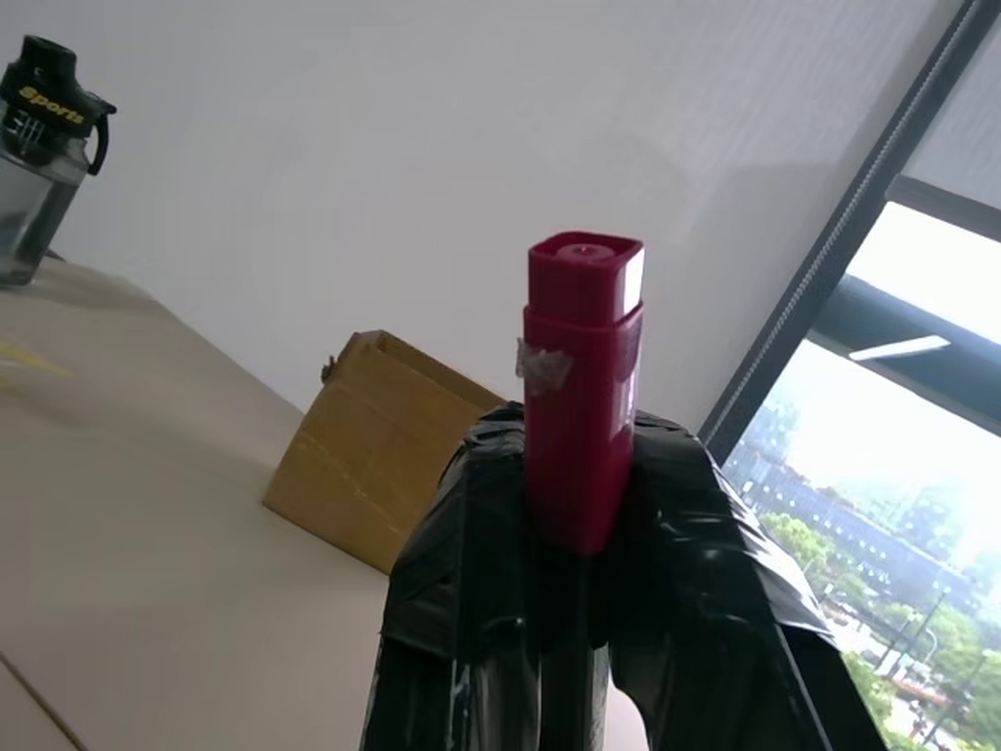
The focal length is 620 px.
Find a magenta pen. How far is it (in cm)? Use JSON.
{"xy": [584, 384], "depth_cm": 5.9}
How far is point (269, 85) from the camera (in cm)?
81.6
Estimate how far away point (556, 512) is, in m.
0.066
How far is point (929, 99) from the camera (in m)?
0.715
